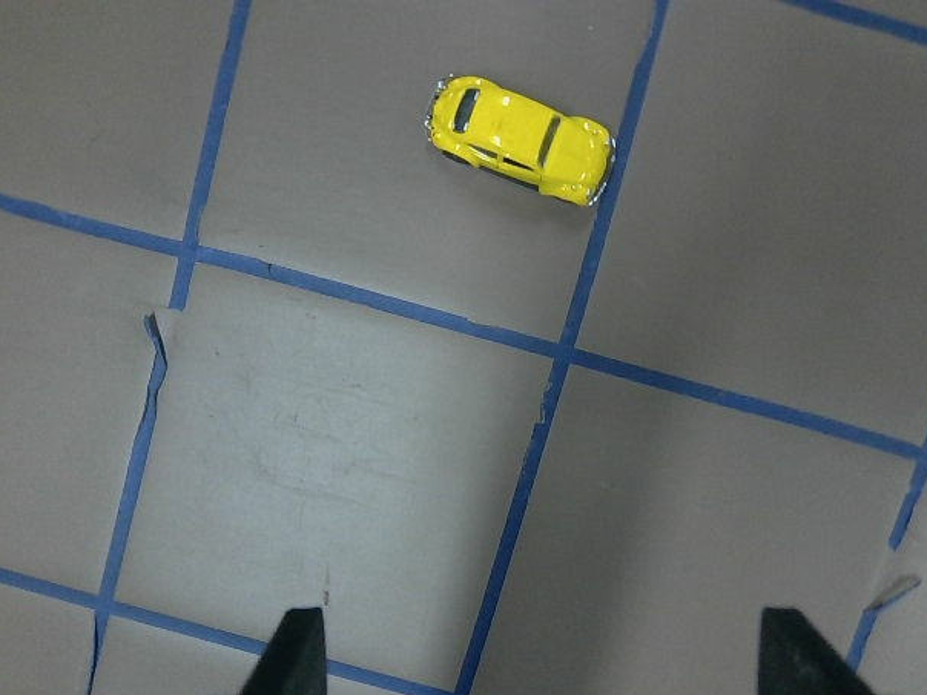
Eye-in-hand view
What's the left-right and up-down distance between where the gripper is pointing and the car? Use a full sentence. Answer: The gripper is lined up with the car once it moves 1.0 cm left and 16.9 cm up.
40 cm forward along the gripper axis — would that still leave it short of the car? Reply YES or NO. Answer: NO.
